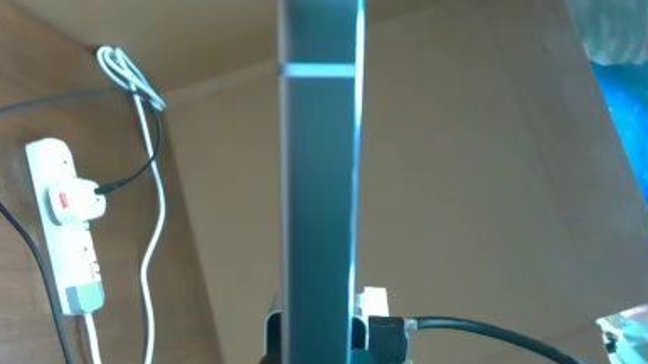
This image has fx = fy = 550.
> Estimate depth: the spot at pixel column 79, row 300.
59.6cm
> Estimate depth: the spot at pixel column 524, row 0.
96.8cm
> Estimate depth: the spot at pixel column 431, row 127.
96.8cm
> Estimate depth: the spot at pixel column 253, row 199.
102.0cm
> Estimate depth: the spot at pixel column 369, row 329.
22.8cm
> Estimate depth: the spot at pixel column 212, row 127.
104.2cm
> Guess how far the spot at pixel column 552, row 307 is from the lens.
89.9cm
